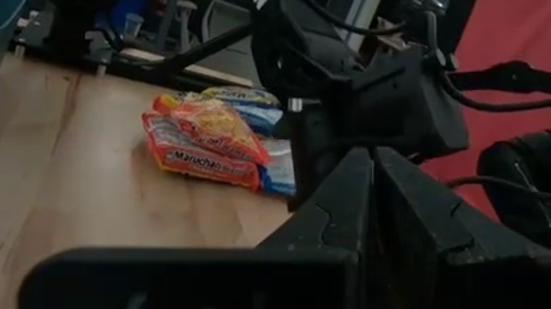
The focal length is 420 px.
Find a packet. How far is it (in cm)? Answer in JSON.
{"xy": [183, 158], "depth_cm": 46.3}
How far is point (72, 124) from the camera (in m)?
0.487
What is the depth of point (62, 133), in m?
0.461
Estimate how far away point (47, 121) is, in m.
0.473
